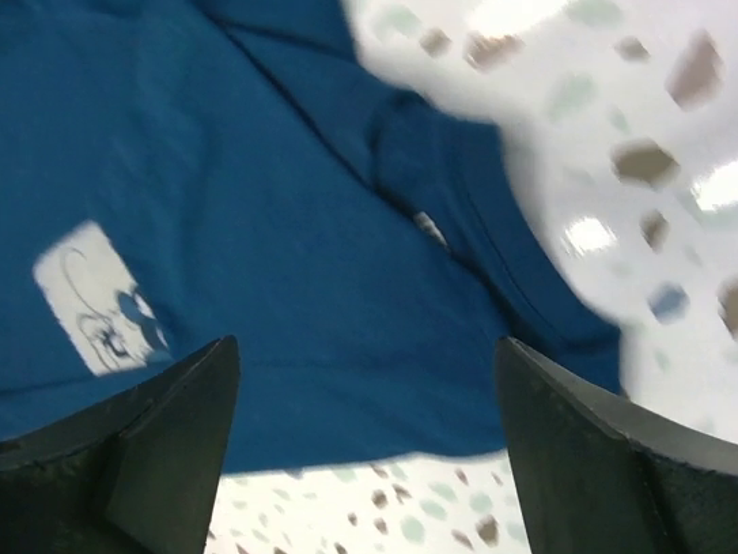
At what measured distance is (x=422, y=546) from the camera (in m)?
0.33

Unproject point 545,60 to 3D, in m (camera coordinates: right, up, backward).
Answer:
(0.066, 0.081, -0.200)

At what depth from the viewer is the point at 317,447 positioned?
1.085 feet

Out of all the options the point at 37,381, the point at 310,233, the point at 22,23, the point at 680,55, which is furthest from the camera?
the point at 37,381

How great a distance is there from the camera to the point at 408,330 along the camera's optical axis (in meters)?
0.27

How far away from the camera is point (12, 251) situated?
0.39 metres

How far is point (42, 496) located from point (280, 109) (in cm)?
21.4

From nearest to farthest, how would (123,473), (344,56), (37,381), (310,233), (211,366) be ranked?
1. (123,473)
2. (211,366)
3. (344,56)
4. (310,233)
5. (37,381)

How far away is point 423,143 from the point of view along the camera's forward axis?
8.78 inches

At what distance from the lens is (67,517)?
0.211ft

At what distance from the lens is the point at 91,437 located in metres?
0.08

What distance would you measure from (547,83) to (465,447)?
182 millimetres

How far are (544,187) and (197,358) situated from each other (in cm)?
15.7

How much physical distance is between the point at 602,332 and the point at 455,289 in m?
0.07

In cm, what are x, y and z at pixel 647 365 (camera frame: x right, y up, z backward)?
(12.0, -3.8, -22.8)

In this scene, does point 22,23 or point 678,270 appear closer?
point 678,270

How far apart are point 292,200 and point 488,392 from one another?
134 mm

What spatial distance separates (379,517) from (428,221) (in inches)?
7.95

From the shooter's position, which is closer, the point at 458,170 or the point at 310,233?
the point at 458,170

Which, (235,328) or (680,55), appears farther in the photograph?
(235,328)

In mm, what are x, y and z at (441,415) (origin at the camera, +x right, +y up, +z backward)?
(38, -72, -279)

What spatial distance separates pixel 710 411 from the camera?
22.4 cm

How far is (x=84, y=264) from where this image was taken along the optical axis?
0.36m
